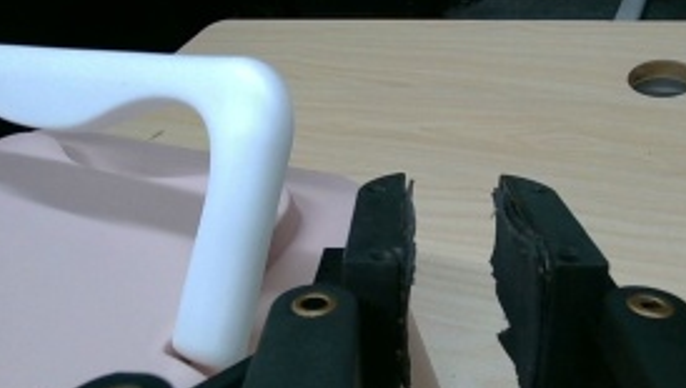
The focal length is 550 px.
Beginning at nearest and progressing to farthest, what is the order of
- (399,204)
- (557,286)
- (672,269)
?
1. (557,286)
2. (399,204)
3. (672,269)

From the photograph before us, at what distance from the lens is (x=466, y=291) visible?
12.34 inches

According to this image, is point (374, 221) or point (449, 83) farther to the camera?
point (449, 83)

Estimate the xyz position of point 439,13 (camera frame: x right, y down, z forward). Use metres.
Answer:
(0.330, -0.612, 1.811)

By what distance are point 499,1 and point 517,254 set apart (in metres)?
1.901

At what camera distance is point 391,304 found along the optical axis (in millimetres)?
75

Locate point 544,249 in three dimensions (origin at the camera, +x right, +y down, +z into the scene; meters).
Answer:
(0.028, 0.008, 0.073)

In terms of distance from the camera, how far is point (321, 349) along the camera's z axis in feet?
0.205

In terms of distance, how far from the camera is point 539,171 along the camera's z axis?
0.362m

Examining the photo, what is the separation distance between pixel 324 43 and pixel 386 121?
0.576ft

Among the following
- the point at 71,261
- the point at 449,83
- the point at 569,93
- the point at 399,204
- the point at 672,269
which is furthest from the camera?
the point at 449,83

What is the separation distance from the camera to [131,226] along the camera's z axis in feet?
0.693

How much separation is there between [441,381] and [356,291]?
0.227 metres

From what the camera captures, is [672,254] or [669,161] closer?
[672,254]

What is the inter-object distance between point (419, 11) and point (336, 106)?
1.442m

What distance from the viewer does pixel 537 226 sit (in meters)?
0.078

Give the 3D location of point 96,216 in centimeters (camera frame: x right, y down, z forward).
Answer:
(-9.3, 0.9, 22.0)

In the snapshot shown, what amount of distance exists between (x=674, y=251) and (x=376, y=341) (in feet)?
0.907

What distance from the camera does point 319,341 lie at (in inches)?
2.51

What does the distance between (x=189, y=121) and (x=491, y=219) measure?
33.7 centimetres

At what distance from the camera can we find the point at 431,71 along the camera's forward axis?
0.490 metres

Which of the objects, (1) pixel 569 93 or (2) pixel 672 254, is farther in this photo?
(1) pixel 569 93

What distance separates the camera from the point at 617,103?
38.3 centimetres
